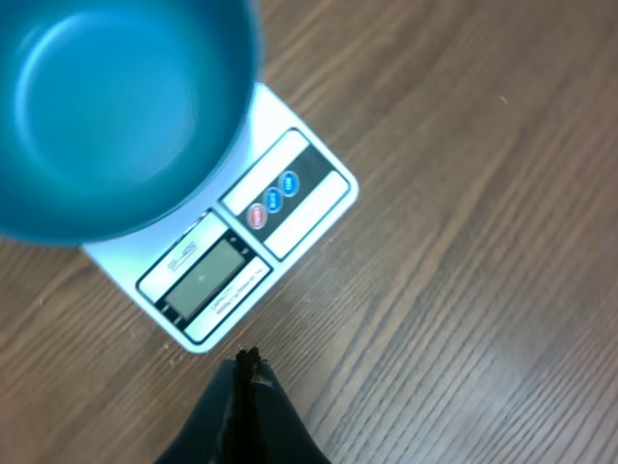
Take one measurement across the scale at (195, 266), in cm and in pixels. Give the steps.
Actual size ≈ 15.2 cm
Opposite edges: (139, 306), (312, 132)
Apparent size = sqrt((312 - 139)^2 + (306 - 132)^2) = 245 px
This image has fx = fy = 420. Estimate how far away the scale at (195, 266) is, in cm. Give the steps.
Distance from the camera = focal length * actual size / apparent size = 420 * 15.2 / 245 = 26.1 cm
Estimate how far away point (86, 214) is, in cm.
22.6
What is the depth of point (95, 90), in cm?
24.8
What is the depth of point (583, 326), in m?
0.280
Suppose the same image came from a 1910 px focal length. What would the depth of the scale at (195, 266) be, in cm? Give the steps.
Distance from the camera = focal length * actual size / apparent size = 1910 * 15.2 / 245 = 118.5 cm
